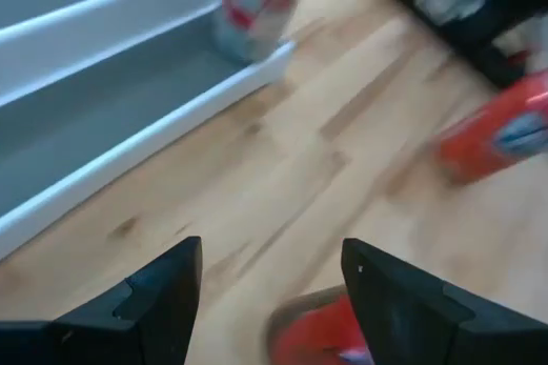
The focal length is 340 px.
The straight-line distance between the gripper tips and the grey-and-red slim can near [251, 20] is 20 centimeters.
From the end effector fingertips to the orange can near [523, 124] it is 30 centimeters.
